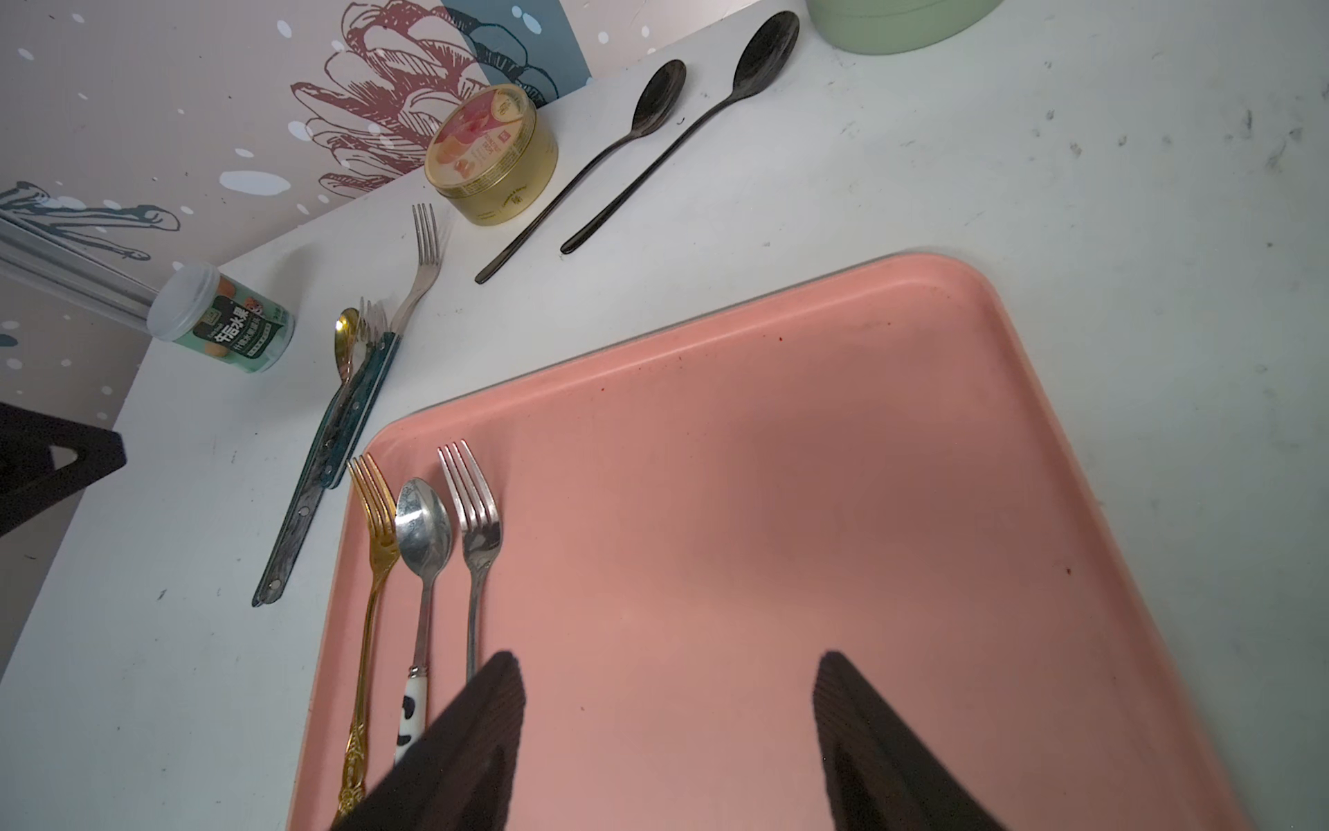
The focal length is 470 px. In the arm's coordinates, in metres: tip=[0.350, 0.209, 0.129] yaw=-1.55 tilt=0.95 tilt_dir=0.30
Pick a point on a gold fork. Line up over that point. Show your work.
Gold fork: pixel (375, 534)
Going straight down, the gripper lands at: (767, 662)
Gap right in the image ≈ -0.237 m
Gap up in the image ≈ 0.062 m
Image right, in the arm's axes = (cos(yaw), sin(yaw)) = (cos(-1.55), sin(-1.55)) = (0.021, -1.000)
Image up, in the arm's axes = (-sin(yaw), cos(yaw)) = (1.000, 0.021)
Move = gap right × image right + gap up × image up = -0.237 × (0.021, -1.000) + 0.062 × (1.000, 0.021) = (0.057, 0.238) m
New position = tip + move = (0.350, 0.209) + (0.057, 0.238) = (0.407, 0.447) m
Length of the move = √(0.057² + 0.238²) = 0.245 m
Lined up before moving (within 0.02 m)? 0.245 ≥ 0.02, so no
